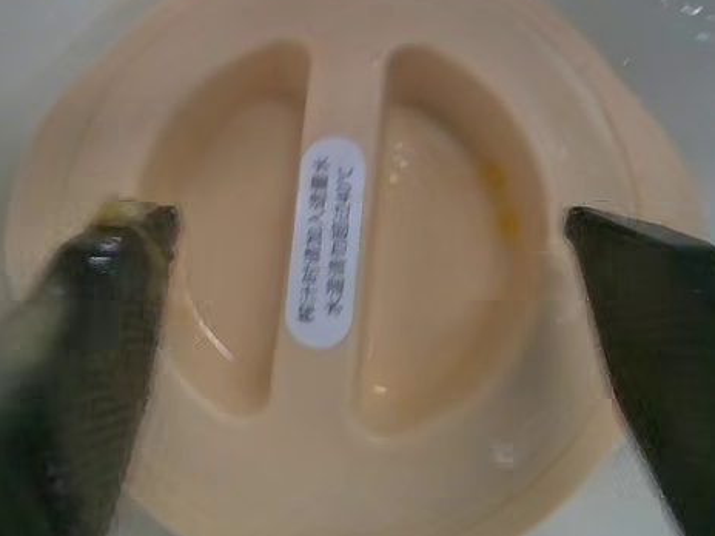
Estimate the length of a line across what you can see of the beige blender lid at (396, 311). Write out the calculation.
Actual size ≈ 12.4 cm
Edges: (151, 12), (554, 505)
Size in the image = √((554 - 151)² + (505 - 12)²) = 637 px
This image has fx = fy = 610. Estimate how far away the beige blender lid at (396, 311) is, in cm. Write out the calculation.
Depth = focal length × actual size / size in the image = 610 × 12.4 / 637 = 11.9 cm
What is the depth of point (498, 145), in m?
0.118
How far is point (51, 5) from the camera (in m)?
0.167
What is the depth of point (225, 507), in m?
0.106
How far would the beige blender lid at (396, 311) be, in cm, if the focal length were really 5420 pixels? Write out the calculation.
Depth = focal length × actual size / size in the image = 5420 × 12.4 / 637 = 105.5 cm
